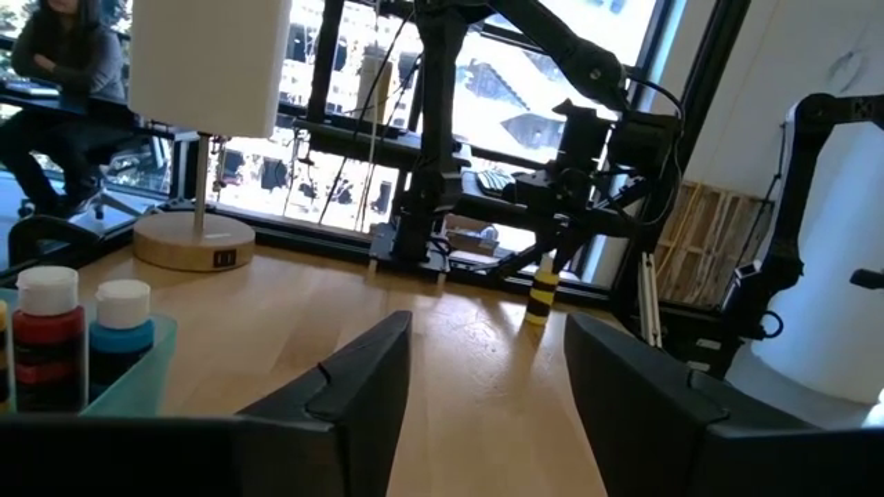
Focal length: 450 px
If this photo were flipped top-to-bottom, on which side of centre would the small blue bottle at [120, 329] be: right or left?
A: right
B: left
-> B: left
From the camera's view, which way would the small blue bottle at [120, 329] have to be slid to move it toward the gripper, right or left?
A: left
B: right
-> B: right
